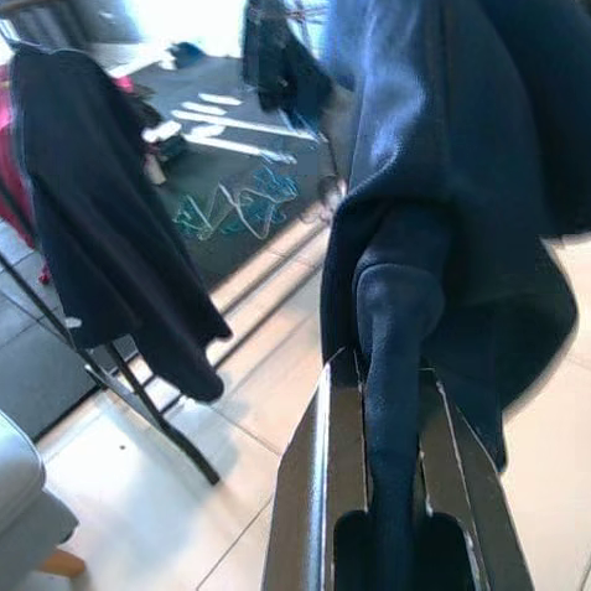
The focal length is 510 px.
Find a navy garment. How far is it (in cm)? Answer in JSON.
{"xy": [126, 278], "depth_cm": 84.0}
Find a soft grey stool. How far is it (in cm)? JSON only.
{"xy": [5, 525], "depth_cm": 74.3}
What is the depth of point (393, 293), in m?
0.09
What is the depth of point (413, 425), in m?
0.07
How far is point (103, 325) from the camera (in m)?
0.86
